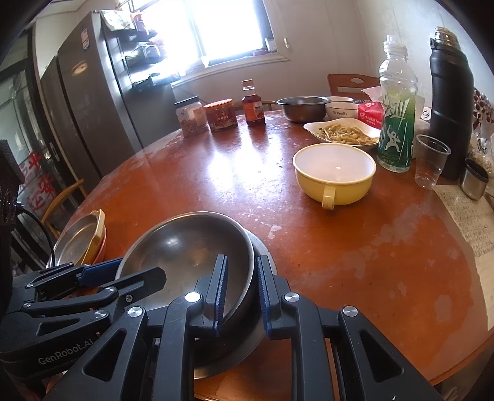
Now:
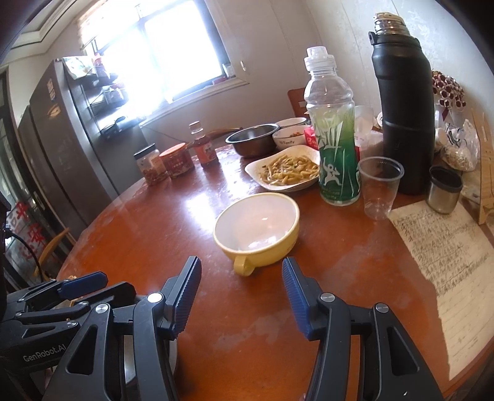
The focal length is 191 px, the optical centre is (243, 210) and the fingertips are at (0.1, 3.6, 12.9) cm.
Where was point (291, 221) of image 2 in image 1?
[366, 169]
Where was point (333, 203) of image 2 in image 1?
[388, 168]
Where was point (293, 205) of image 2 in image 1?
[368, 157]
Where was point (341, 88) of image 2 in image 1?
[410, 72]
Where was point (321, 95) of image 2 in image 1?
[395, 73]
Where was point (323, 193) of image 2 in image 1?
[382, 157]
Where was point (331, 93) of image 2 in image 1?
[402, 73]
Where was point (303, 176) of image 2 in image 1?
[359, 143]
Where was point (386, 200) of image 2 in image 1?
[432, 176]
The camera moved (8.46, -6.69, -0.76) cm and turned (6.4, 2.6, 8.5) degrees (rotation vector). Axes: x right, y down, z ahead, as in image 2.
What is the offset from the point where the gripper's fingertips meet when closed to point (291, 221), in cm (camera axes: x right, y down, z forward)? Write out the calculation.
Same point in image 1: (366, 169)
Lens distortion: too large to triangulate
Depth by eye: about 23.5 cm
Right of the camera = (x - centre x) * depth / focal length = (291 - 243) * 23.5 / 191 = 5.9 cm
Down from the camera = (y - centre y) * depth / focal length = (221 - 210) * 23.5 / 191 = 1.4 cm
Offset = (right, down, depth) - fingertips = (5.9, 1.4, 23.5) - (0.1, 3.6, 12.9) = (5.8, -2.2, 10.6) cm
Between the fingers? no
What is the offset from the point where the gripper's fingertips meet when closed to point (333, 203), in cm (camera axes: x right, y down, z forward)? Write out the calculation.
Same point in image 1: (388, 168)
Lens distortion: too large to triangulate
Depth by eye: about 27.6 cm
Right of the camera: about 14.1 cm
Down from the camera: about -1.1 cm
Offset = (right, down, depth) - fingertips = (14.1, -1.1, 27.6) - (0.1, 3.6, 12.9) = (14.0, -4.7, 14.7) cm
Between the fingers? no
